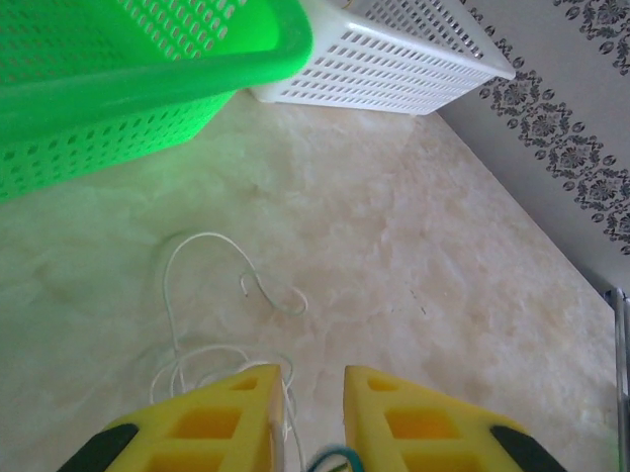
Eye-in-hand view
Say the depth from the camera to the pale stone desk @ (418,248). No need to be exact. 34 centimetres
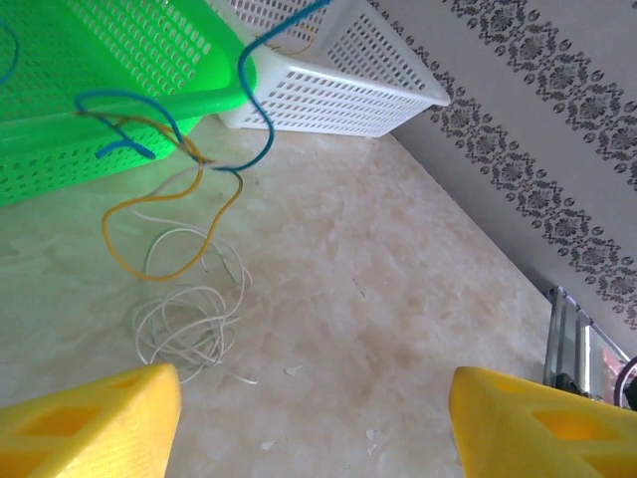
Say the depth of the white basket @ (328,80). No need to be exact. 34 centimetres
